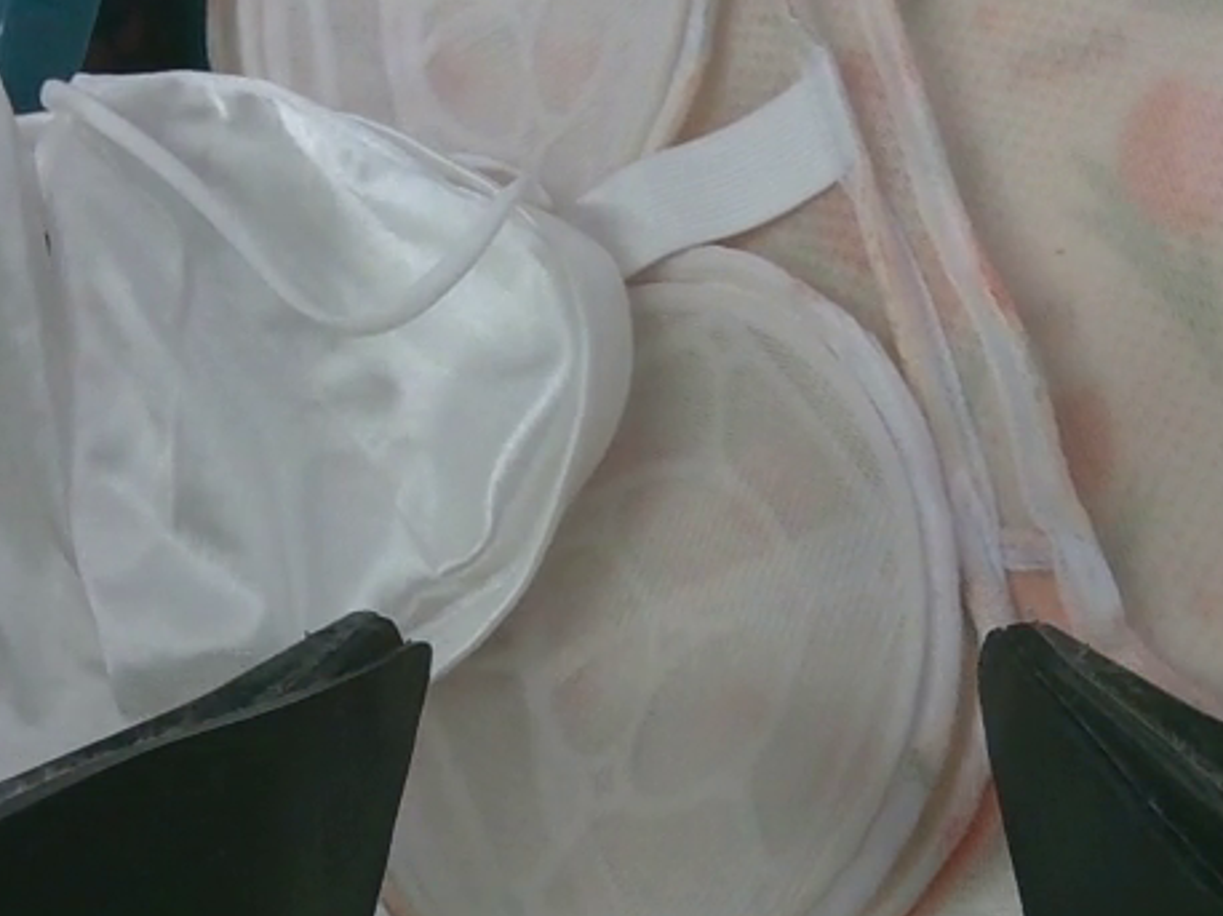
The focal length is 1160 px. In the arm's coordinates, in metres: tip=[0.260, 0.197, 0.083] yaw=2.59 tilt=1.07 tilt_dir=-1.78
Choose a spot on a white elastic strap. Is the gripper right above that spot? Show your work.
White elastic strap: pixel (730, 180)
Where the gripper would land: (880, 635)
Gap right in the image ≈ -0.034 m
Gap up in the image ≈ 0.090 m
Image right, in the arm's axes = (cos(yaw), sin(yaw)) = (cos(2.59), sin(2.59)) = (-0.852, 0.524)
Image up, in the arm's axes = (-sin(yaw), cos(yaw)) = (-0.524, -0.852)
Move = gap right × image right + gap up × image up = -0.034 × (-0.852, 0.524) + 0.090 × (-0.524, -0.852) = (-0.018, -0.094) m
Target = tip + move = (0.260, 0.197) + (-0.018, -0.094) = (0.242, 0.103) m
Length of the move = √((-0.018)² + (-0.094)²) = 0.096 m
Lined up (within 0.02 m)? 0.096 ≥ 0.02, so no
